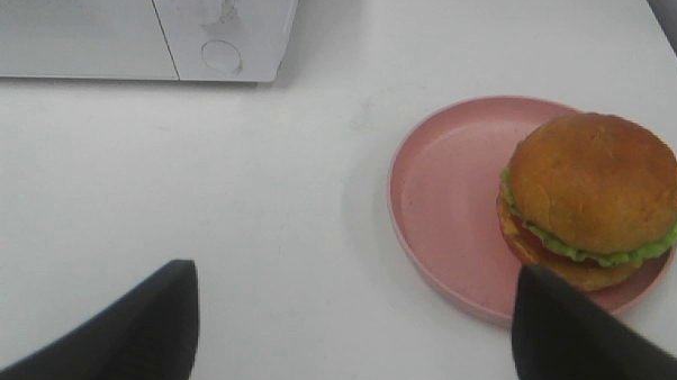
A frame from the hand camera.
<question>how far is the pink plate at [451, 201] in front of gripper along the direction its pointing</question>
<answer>29.3 centimetres.</answer>
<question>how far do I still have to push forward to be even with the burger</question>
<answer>19.9 centimetres.</answer>
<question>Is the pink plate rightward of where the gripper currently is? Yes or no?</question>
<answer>Yes.</answer>
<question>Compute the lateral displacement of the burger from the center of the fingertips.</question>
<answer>Right by 14.2 centimetres.</answer>
